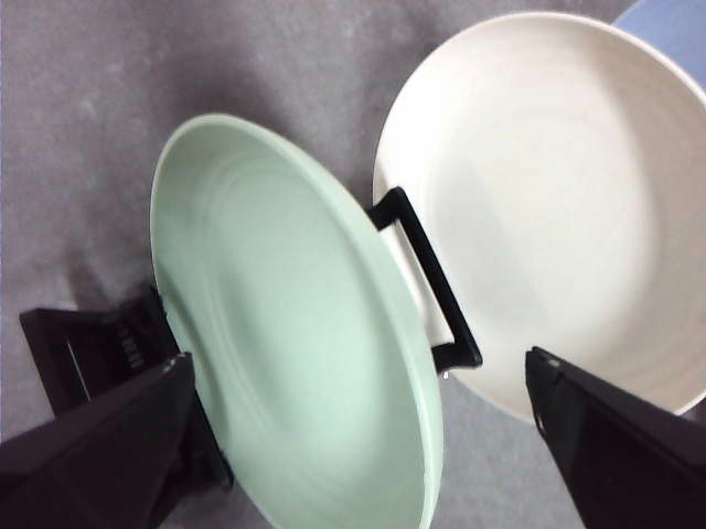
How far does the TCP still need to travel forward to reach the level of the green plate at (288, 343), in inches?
4.0
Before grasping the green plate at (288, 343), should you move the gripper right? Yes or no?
no
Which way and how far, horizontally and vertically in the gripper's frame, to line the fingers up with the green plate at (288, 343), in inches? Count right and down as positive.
(-1.4, 2.0)
